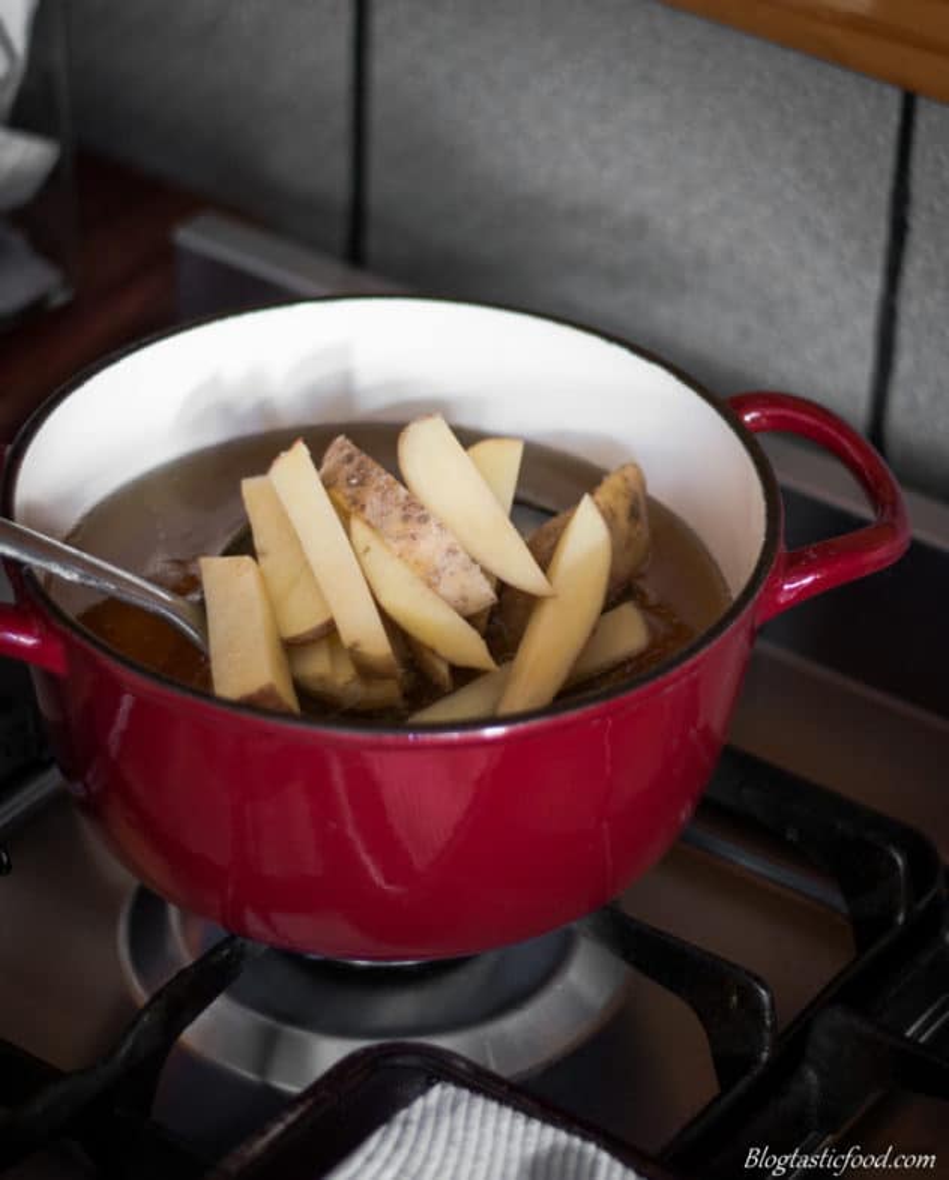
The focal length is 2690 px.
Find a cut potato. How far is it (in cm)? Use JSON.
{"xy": [334, 562], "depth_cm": 80.2}
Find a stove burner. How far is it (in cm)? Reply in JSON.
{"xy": [380, 1002], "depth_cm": 83.4}
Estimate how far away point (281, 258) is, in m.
1.077
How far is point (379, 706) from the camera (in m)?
0.791
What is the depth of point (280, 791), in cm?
73.6
